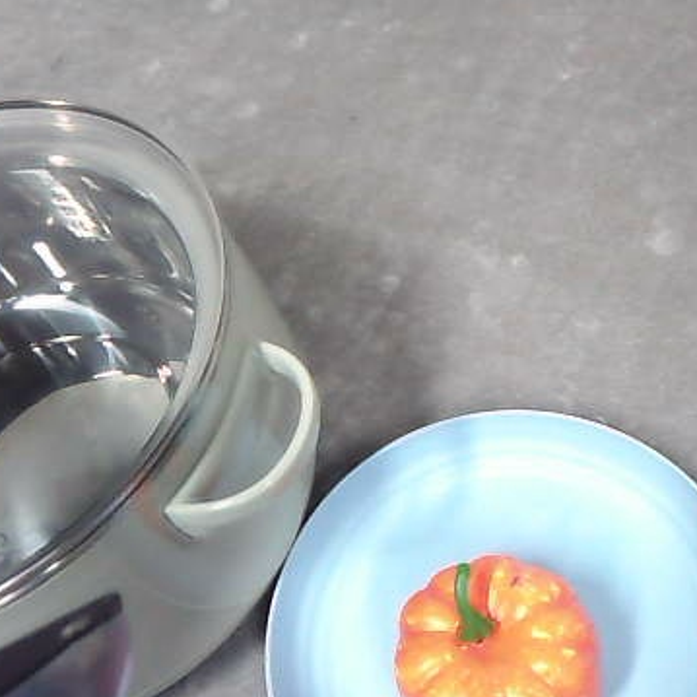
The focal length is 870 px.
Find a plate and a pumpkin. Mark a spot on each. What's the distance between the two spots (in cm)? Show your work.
Plate: pixel (602, 490), depth ≈ 38.9 cm
Pumpkin: pixel (496, 661), depth ≈ 31.5 cm
Difference in the image plane ≈ 7.9 cm
Depth difference = 38.9 - 31.5 = 7.4 cm
Distance = sqrt(difference in the image plane^2 + depth difference^2) = sqrt(7.9^2 + 7.4^2) = 10.8 cm
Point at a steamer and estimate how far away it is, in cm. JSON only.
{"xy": [224, 511], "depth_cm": 28.8}
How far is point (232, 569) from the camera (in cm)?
33.7
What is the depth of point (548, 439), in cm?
39.4
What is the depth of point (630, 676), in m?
0.357
